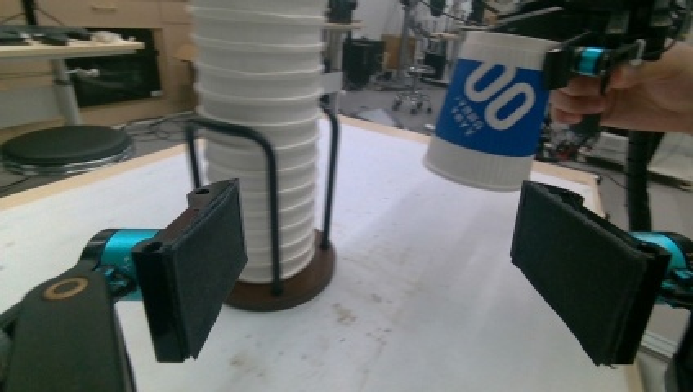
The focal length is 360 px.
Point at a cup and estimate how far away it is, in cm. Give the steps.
Position in the image: (482, 147)
Edge pixels: (472, 184), (511, 36)
Size in the image = √((511 - 472)² + (184 - 36)²) = 153 px
Actual size ≈ 8.9 cm
Distance = focal length · actual size / size in the image = 360 · 8.9 / 153 = 20.9 cm
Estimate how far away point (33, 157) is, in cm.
92.2
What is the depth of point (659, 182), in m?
2.320
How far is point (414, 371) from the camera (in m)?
0.215
